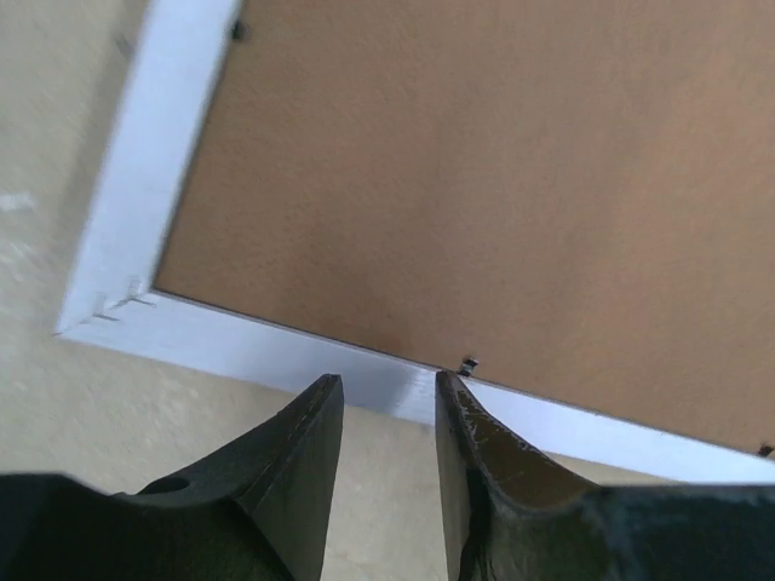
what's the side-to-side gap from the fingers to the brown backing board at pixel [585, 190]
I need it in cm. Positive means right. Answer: +6.8
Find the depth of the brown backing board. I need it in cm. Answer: 18.6
